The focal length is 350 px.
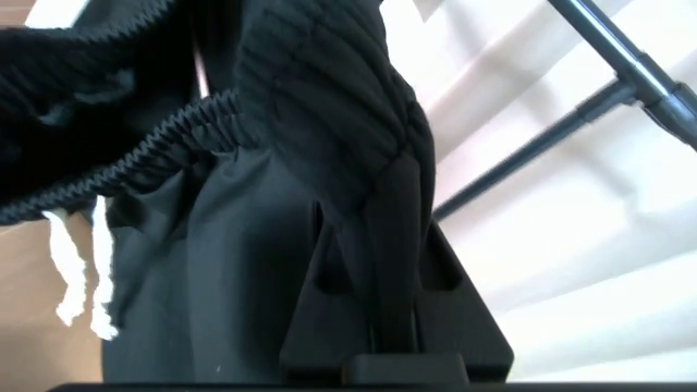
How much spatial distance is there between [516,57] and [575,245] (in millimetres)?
373

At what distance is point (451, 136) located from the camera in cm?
71.5

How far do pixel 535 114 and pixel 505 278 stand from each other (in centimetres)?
38.2

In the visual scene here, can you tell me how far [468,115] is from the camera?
0.681 meters

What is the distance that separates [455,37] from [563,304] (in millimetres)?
589

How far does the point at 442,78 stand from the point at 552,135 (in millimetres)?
371

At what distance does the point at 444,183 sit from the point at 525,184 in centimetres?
15.6

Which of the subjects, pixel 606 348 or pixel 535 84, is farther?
pixel 606 348

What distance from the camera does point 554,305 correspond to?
0.753m

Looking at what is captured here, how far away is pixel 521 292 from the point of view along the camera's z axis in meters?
0.787

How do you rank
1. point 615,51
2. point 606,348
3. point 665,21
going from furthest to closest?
1. point 606,348
2. point 665,21
3. point 615,51

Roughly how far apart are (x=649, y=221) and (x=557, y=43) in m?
0.339

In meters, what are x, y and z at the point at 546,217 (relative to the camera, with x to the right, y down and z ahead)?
(0.386, 0.044, 0.684)

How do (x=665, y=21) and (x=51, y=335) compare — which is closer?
(x=665, y=21)

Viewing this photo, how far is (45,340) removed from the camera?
859 mm

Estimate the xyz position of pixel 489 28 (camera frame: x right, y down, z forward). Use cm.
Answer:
(24.3, -28.5, 60.2)

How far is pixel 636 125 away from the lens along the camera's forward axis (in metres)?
0.544

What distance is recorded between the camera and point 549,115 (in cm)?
57.9

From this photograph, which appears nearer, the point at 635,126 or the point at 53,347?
the point at 635,126

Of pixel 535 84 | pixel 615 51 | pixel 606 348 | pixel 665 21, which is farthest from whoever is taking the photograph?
pixel 606 348

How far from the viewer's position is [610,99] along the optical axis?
13.01 inches

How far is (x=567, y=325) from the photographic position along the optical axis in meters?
0.757

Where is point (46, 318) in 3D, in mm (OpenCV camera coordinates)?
(-768, 315, 882)
